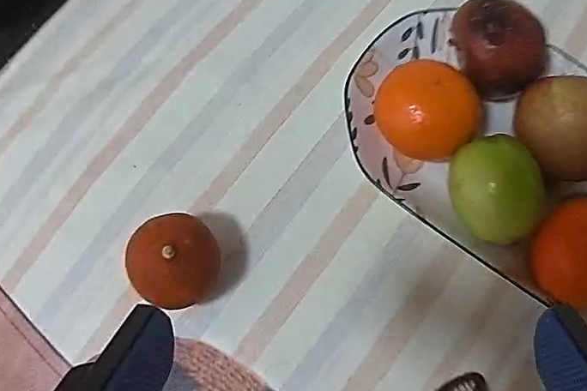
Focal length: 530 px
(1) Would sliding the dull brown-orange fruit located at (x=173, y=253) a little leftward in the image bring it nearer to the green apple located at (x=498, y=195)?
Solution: no
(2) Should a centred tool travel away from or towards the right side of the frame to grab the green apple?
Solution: towards
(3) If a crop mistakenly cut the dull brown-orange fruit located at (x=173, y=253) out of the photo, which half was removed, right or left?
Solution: left
